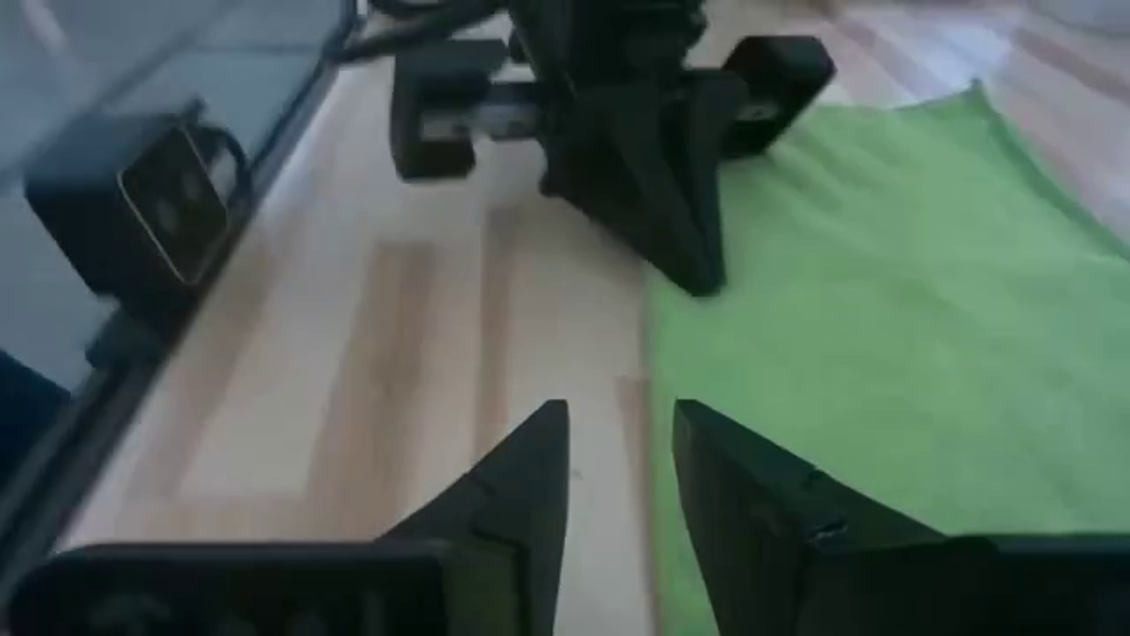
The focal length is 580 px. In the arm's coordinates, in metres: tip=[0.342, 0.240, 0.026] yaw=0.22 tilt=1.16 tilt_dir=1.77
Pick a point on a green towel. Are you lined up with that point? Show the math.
Green towel: pixel (908, 341)
Spot straight below the gripper: (599, 531)
Error right in the picture ≈ 0.108 m
Error up in the picture ≈ 0.070 m
Picture right, in the arm's axes = (cos(yaw), sin(yaw)) = (cos(0.22), sin(0.22)) = (0.976, 0.218)
Picture up, in the arm's axes = (-sin(yaw), cos(yaw)) = (-0.218, 0.976)
Move = error right * picture right + error up * picture up = 0.108 * (0.976, 0.218) + 0.070 * (-0.218, 0.976) = (0.090, 0.092) m
Target = tip + move = (0.342, 0.240) + (0.090, 0.092) = (0.432, 0.332) m
Distance to move = sqrt(0.090^2 + 0.092^2) = 0.129 m
Lined up (within 0.02 m)? 0.129 >= 0.02, so no
